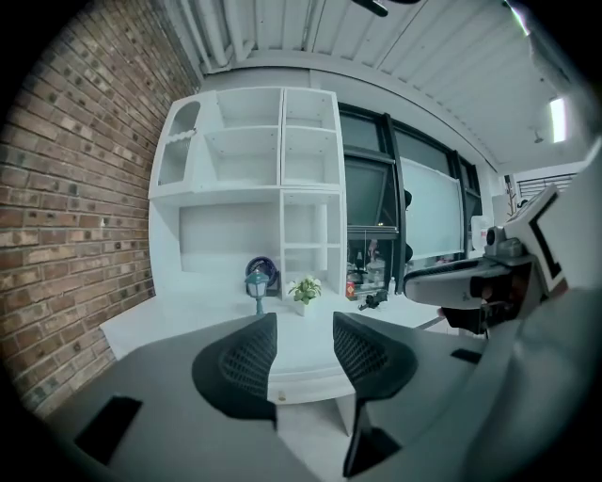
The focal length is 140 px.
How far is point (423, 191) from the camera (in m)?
1.455
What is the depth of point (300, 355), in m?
0.310
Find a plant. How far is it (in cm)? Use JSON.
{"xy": [308, 288], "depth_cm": 49.1}
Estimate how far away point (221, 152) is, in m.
0.730
